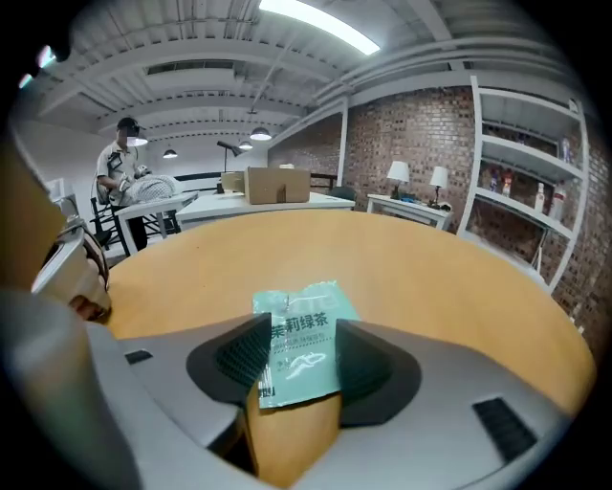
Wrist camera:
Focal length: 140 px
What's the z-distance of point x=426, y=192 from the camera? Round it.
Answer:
approximately 4ft
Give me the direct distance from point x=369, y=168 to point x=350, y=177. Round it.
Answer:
approximately 1ft
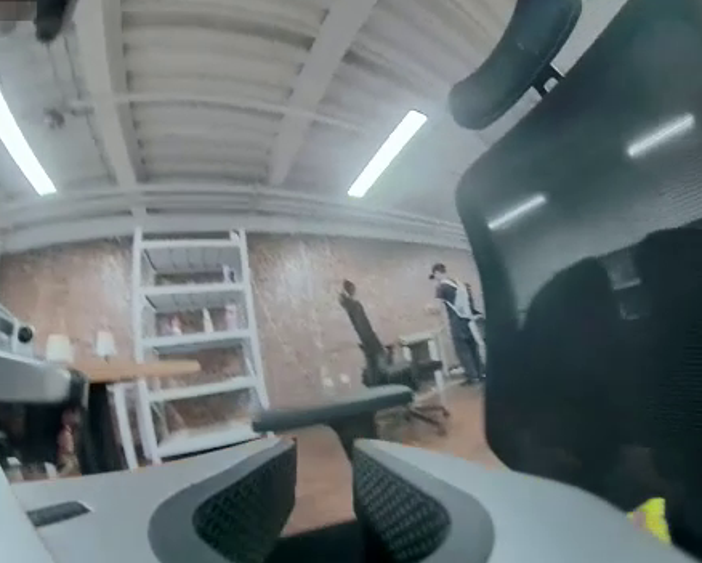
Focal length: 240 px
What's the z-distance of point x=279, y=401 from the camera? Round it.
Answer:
approximately 7ft
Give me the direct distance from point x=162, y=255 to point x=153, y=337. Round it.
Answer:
approximately 2ft
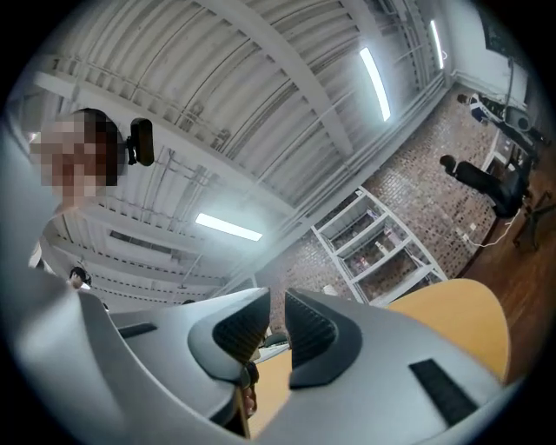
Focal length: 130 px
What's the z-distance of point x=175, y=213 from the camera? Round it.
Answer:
approximately 6ft
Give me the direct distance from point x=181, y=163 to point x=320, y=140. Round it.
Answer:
approximately 7ft
